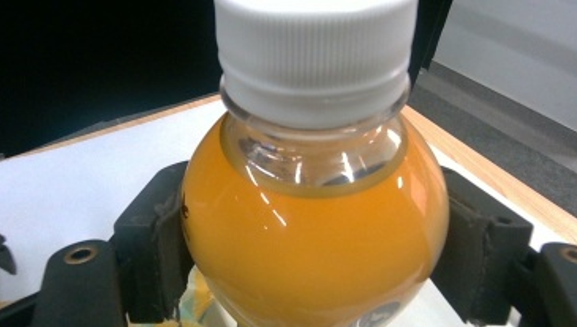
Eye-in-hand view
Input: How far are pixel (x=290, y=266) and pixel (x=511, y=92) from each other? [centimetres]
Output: Straight line: 181.9 centimetres.
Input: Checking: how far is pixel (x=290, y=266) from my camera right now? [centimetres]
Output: Approximately 6.3 centimetres.
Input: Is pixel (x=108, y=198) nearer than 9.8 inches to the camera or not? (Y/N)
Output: N.
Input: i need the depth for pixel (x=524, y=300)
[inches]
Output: About 2.7 inches from the camera.
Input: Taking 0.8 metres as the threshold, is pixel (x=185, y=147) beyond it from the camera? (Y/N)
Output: N.
